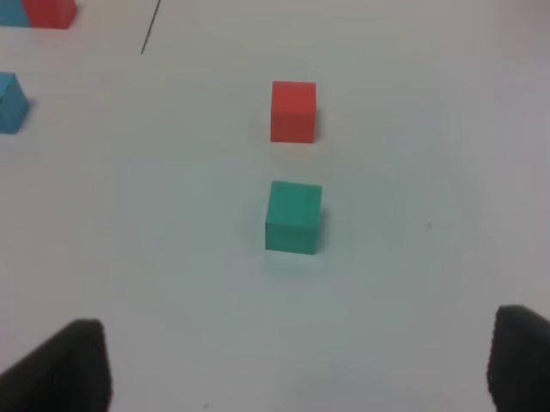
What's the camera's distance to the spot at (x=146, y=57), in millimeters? Somewhere near 563 millimeters.
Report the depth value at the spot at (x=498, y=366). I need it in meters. Around 0.116 meters.
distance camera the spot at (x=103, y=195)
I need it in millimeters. Around 445 millimeters.
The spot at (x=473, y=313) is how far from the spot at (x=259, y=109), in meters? That's roughly 0.272 meters.
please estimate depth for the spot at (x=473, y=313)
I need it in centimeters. Looks like 39.1 centimeters.
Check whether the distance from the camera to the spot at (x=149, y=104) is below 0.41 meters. No
